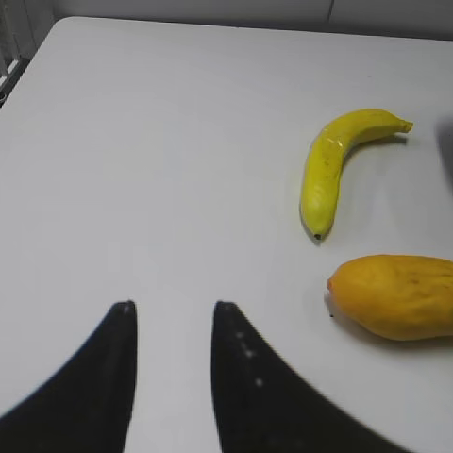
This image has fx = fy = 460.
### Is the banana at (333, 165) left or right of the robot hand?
right

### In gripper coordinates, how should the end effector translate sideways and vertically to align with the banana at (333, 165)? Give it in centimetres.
right: 14.1; down: 3.1

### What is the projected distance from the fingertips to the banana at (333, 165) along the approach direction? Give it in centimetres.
28.7

